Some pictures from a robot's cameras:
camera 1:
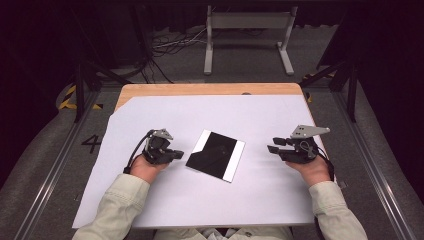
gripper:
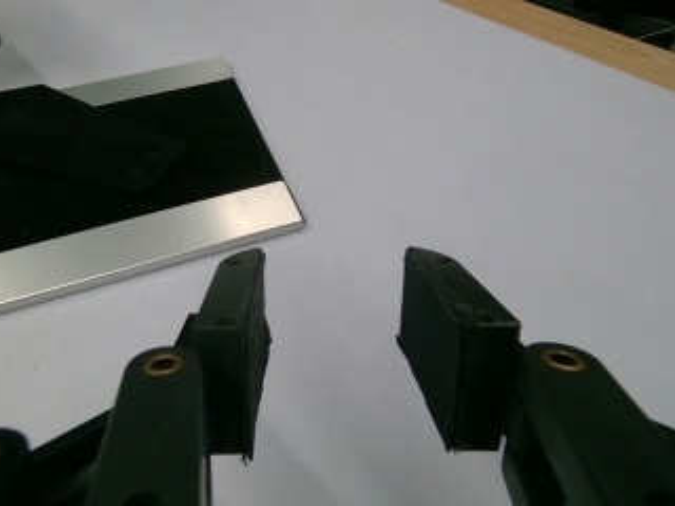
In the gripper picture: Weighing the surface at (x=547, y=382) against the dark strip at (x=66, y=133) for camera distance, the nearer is the surface at (x=547, y=382).
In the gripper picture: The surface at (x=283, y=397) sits 17 cm from the camera.
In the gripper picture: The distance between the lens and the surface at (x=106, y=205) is 21 cm.
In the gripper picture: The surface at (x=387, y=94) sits 29 cm from the camera.
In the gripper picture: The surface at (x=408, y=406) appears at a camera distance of 17 cm.
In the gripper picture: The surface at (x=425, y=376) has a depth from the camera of 9 cm.
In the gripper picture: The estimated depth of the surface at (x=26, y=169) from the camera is 22 cm.
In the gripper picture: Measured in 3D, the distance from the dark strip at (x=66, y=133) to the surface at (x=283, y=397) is 19 cm.
